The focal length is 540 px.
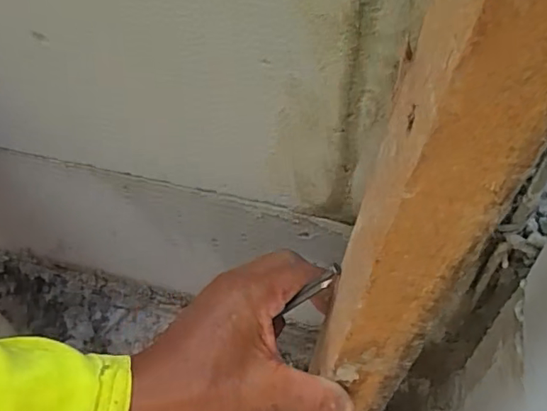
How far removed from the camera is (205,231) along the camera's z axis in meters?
0.444

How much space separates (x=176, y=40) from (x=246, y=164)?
9.4 centimetres

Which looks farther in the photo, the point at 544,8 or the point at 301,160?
the point at 301,160

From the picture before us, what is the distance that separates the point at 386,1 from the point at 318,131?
0.091 metres

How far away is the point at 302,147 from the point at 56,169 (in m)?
0.223

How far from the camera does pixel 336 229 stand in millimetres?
385

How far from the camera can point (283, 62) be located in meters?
0.282

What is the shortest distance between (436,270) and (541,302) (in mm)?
118

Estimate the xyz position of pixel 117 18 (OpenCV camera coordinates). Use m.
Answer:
(-0.085, -0.102, 0.292)

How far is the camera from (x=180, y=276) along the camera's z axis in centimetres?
51.4

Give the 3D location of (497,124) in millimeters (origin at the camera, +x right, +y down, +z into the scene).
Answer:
(66, -24, 158)

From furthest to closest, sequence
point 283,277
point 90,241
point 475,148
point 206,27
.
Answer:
point 90,241 > point 283,277 > point 206,27 > point 475,148

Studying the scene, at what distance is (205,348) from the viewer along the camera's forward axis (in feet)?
0.945

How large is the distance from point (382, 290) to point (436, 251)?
0.108 feet

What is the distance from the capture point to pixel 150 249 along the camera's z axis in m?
0.496

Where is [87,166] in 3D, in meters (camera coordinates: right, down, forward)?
(-0.145, -0.030, 0.418)

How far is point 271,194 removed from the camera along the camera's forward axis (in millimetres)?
375

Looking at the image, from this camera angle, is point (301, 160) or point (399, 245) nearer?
point (399, 245)

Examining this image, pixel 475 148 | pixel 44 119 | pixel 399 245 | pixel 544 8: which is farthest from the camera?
pixel 44 119

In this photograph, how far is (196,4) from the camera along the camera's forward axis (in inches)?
10.64

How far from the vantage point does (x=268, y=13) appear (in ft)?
0.860

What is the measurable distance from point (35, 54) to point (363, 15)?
0.210 meters

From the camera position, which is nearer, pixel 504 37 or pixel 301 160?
pixel 504 37
